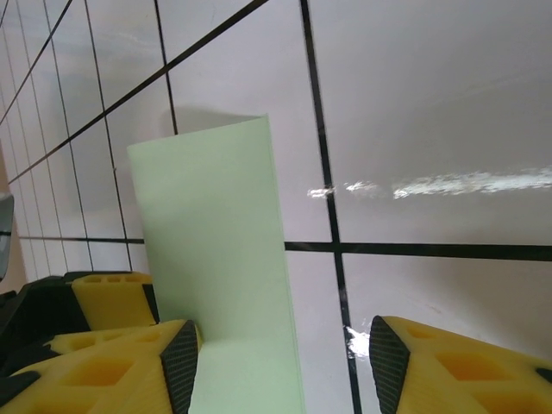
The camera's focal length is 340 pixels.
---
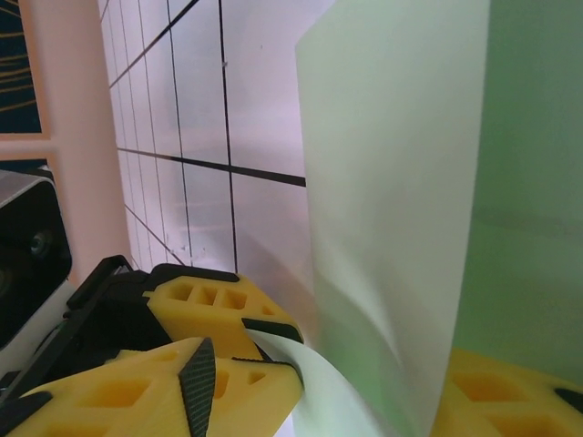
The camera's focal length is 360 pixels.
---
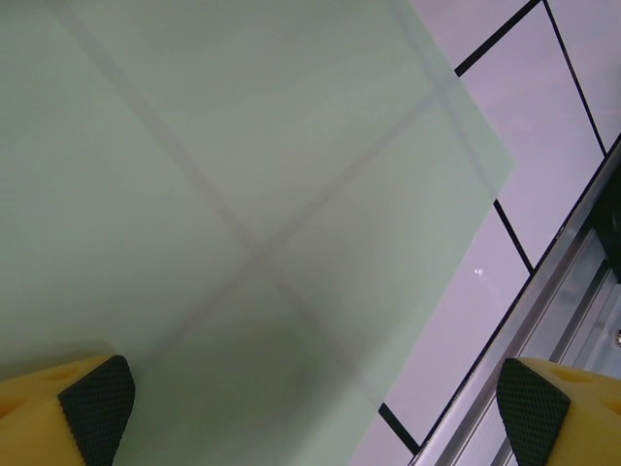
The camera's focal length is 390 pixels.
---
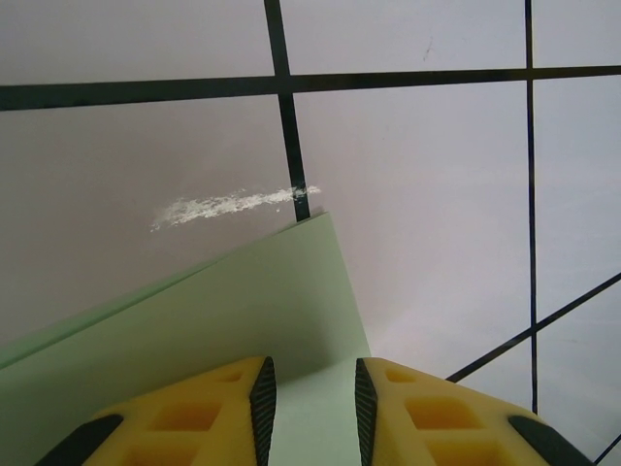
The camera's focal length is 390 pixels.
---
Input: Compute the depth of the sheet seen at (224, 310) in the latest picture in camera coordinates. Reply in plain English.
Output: The sheet seen at (224, 310) in the latest picture sits about 8.7 centimeters away.
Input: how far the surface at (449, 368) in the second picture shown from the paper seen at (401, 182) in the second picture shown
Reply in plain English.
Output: Just about 5.3 centimeters.
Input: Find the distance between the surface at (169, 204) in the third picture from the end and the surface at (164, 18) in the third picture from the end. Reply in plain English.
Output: The distance is about 16.1 centimeters.
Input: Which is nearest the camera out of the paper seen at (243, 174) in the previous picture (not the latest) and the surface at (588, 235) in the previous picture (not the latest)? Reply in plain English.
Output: The paper seen at (243, 174) in the previous picture (not the latest) is nearer the lens.
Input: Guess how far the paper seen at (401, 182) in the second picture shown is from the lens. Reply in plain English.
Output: Estimated at 10.4 centimeters.
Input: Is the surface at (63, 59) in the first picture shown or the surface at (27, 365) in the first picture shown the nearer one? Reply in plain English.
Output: That would be the surface at (27, 365) in the first picture shown.
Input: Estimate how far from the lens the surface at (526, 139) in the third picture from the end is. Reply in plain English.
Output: Roughly 7.4 centimeters.
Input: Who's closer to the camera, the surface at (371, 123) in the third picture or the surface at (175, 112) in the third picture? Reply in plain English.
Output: The nearer one is the surface at (175, 112) in the third picture.
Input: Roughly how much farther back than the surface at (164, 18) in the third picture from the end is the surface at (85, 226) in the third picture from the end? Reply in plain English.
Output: I'd say 38.6 centimeters.
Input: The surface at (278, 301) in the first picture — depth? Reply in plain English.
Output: 15.4 centimeters from the camera.
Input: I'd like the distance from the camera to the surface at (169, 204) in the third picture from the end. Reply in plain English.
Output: Estimated at 35.2 centimeters.
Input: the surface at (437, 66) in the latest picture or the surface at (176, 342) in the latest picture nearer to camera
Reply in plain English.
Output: I'd say the surface at (176, 342) in the latest picture.
